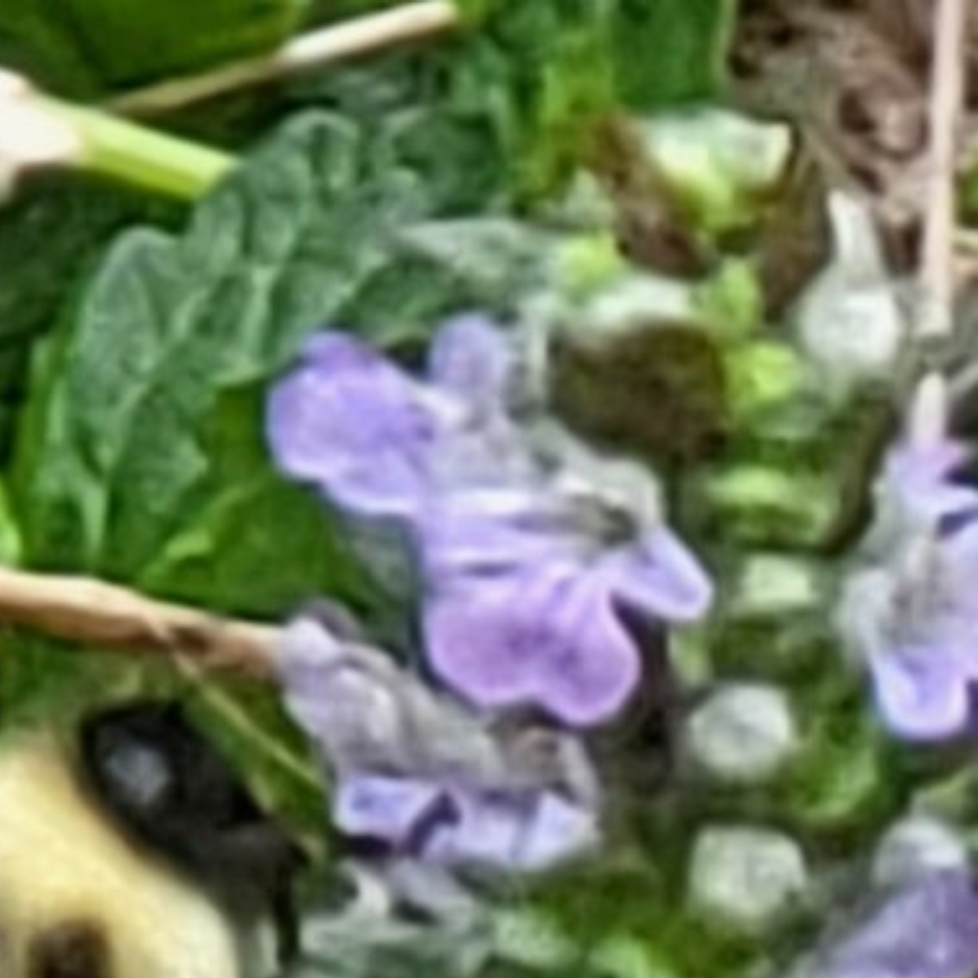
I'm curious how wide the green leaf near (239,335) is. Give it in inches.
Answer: Roughly 0.4 in.
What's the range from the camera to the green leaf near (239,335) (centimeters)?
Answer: Roughly 23.1 cm.
